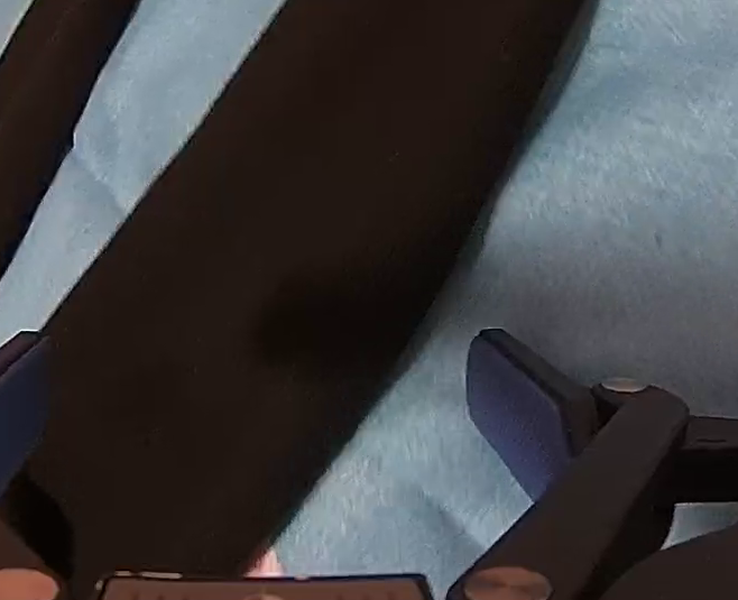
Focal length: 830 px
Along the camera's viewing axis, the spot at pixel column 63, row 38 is 323 millimeters out.
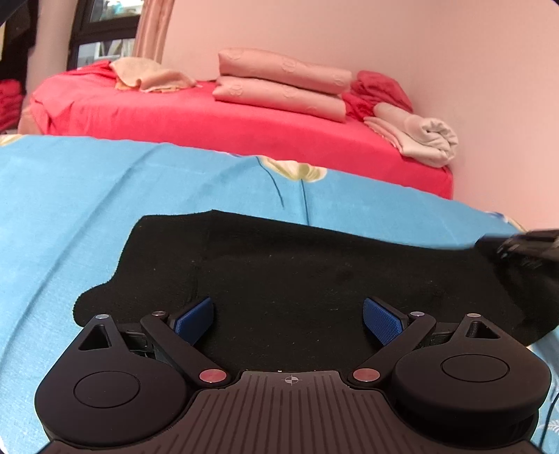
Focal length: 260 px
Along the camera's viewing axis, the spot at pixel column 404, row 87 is 1272 millimeters out.
